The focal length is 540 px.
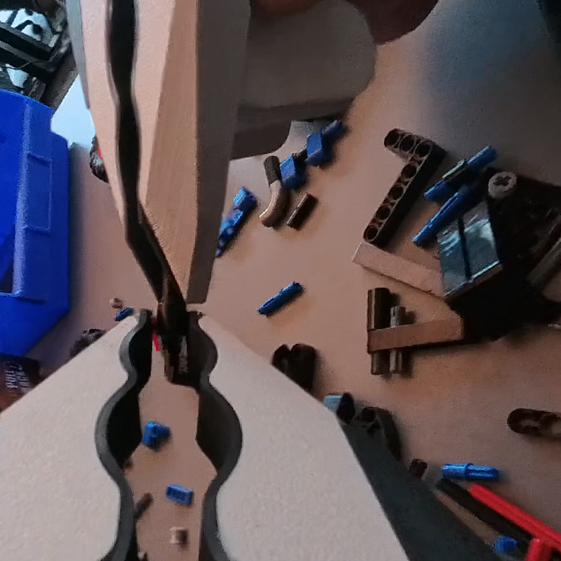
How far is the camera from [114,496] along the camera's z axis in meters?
0.072

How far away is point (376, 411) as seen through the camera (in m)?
0.197

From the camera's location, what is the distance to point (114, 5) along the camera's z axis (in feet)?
0.471

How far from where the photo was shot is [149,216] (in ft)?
0.413

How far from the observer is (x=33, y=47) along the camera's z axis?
300.5cm

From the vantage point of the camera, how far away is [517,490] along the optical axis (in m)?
0.166

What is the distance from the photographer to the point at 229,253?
0.976ft
